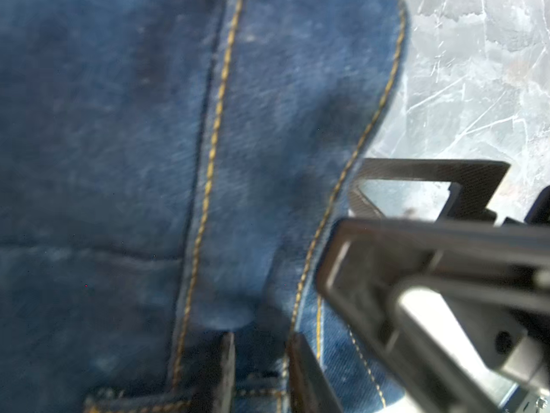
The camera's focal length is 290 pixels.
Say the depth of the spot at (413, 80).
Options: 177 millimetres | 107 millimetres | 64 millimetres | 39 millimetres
177 millimetres
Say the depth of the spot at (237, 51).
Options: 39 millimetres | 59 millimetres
59 millimetres
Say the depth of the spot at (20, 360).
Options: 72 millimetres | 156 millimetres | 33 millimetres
72 millimetres
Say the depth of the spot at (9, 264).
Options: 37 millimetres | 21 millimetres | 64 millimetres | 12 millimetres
64 millimetres
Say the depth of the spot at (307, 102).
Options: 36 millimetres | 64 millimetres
64 millimetres
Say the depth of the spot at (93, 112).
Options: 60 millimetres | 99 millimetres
60 millimetres
